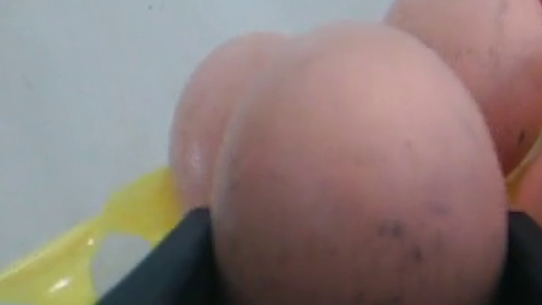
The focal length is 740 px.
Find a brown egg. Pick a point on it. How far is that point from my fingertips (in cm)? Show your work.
Where the fingertips would meet: pixel (359, 261), depth ≈ 12.0 cm
Brown egg: pixel (361, 208), depth ≈ 9.0 cm
Ahead = object depth - fingertip depth = 9.0 - 12.0 = -3.0 cm
Right of the fingertips ≈ 0.0 cm
Down from the fingertips ≈ -1.5 cm
Straight-line distance = √(ahead² + right² + down²) = √((-3.0)² + 0.0² + (-1.5)²) = 3.4 cm
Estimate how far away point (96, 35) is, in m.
0.26
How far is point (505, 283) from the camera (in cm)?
10.6
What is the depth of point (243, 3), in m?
0.27
